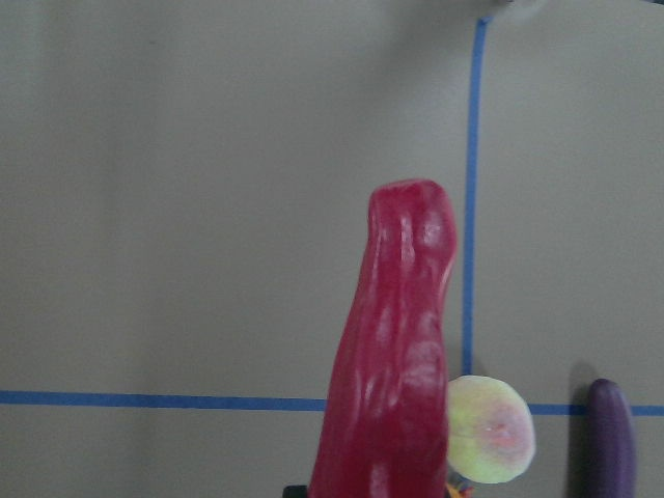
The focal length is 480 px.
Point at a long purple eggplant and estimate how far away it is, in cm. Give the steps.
Pixel: (612, 445)
Endpoints: (589, 438), (633, 438)
Size in pixels = 633 - 589 = 44 px
True size ≈ 3.7 cm
Distance from the camera = focal length × true size / size in pixels = 480 × 3.7 / 44 = 40.4 cm
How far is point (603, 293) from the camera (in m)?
0.45
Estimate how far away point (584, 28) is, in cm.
44.9
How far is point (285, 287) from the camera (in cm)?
39.9
